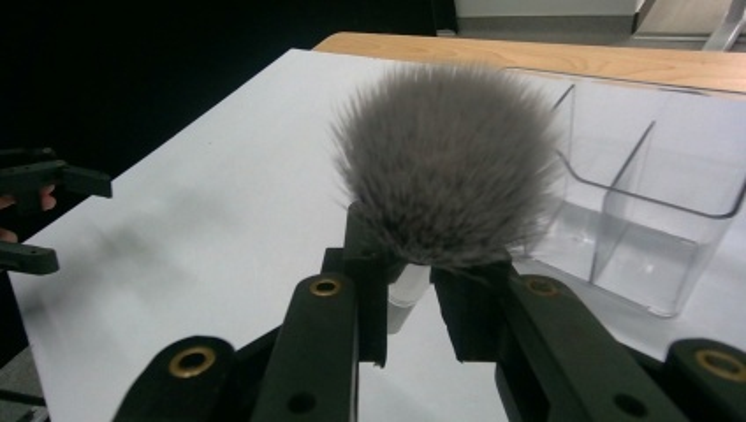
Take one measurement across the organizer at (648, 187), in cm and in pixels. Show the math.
True span ~ 11.5 cm
Edge pixels: (607, 290), (630, 84)
Span in pixels = sqrt((630 - 607)**2 + (290 - 84)**2) = 207 px
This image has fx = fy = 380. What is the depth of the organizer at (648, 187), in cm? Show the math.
Distance from the camera = focal length * true span / span in pixels = 380 * 11.5 / 207 = 21.1 cm
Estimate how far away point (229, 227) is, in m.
0.378
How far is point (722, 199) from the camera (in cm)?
20.2
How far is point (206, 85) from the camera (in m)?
1.005
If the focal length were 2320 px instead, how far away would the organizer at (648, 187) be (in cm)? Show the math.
Distance from the camera = focal length * true span / span in pixels = 2320 * 11.5 / 207 = 128.9 cm
